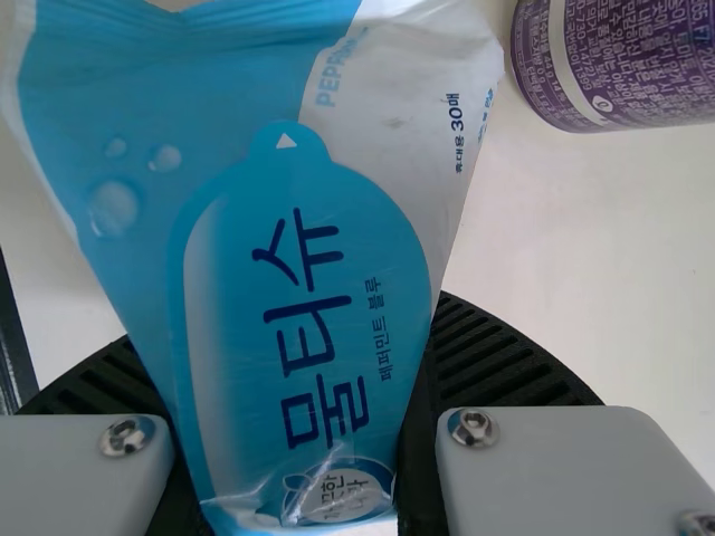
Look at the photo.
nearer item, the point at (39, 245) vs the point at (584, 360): the point at (39, 245)
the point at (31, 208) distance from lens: 0.119 m
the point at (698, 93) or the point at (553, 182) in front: the point at (698, 93)
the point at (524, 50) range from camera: 0.132 m
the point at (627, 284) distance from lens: 0.172 m
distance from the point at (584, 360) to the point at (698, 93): 0.114 m
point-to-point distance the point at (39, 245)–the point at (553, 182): 0.163 m
